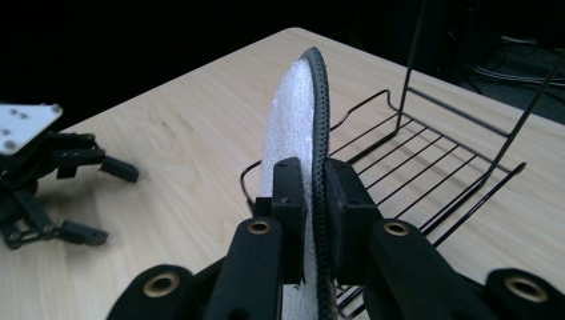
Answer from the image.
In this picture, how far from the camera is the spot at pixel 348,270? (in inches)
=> roughly 3.0 inches
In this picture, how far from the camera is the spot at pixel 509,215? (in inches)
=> roughly 9.9 inches
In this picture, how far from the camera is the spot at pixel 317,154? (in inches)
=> roughly 4.0 inches
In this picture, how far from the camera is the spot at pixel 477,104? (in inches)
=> roughly 14.1 inches
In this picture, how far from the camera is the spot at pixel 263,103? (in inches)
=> roughly 16.7 inches
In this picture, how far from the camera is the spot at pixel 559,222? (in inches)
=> roughly 9.5 inches
